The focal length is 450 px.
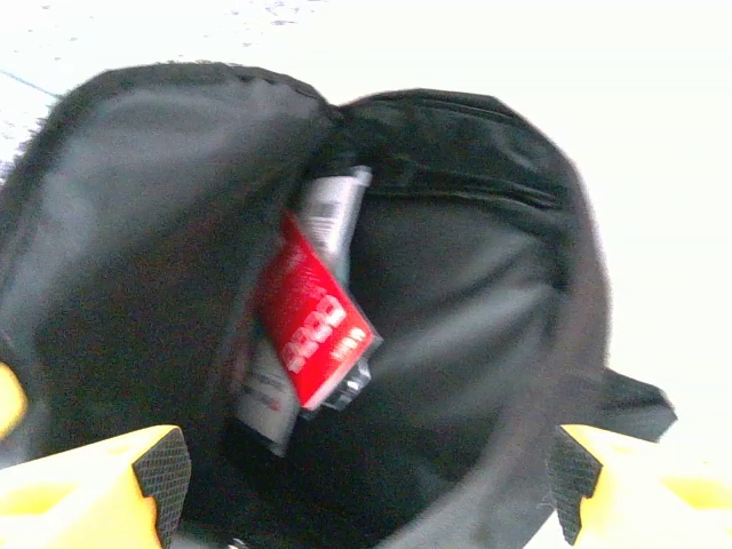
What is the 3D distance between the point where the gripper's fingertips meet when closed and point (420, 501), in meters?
0.234

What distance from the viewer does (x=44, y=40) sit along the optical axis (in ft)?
1.856

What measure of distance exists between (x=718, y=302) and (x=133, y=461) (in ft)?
0.931

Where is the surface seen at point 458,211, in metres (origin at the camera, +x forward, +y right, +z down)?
(0.308, 0.063, -0.047)

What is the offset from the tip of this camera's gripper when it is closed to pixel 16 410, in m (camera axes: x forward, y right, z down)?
(0.029, -0.097, 0.001)

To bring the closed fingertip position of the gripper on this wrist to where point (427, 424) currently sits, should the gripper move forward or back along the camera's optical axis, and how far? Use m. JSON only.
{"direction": "forward", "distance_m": 0.204}

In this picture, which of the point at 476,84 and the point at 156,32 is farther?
the point at 156,32

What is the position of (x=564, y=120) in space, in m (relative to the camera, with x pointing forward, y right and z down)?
(0.320, 0.142, -0.114)

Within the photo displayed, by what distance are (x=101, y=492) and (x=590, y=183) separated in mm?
315

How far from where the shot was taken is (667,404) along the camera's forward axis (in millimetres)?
244

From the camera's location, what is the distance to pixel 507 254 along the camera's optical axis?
0.952 ft

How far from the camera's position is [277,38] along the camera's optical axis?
530mm

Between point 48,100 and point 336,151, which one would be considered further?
point 48,100

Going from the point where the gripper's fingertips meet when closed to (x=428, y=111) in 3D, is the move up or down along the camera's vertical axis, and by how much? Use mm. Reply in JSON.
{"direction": "up", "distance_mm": 135}

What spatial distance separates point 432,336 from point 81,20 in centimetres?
56.1

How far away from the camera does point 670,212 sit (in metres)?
0.265

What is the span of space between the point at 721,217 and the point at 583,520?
0.245 m

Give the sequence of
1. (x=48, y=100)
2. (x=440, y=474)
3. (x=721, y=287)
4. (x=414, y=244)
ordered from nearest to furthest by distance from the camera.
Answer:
(x=721, y=287) < (x=440, y=474) < (x=414, y=244) < (x=48, y=100)

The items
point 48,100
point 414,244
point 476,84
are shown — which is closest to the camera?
point 414,244

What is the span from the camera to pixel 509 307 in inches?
11.20

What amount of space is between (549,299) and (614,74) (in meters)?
0.166

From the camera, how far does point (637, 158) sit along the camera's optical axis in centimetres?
28.4

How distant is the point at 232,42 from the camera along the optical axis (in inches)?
21.36

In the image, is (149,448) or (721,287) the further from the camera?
(721,287)

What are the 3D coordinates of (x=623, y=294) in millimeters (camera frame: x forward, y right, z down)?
(271, 156, 9)

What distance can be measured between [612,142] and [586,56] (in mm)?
75

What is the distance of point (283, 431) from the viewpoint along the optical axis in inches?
12.66
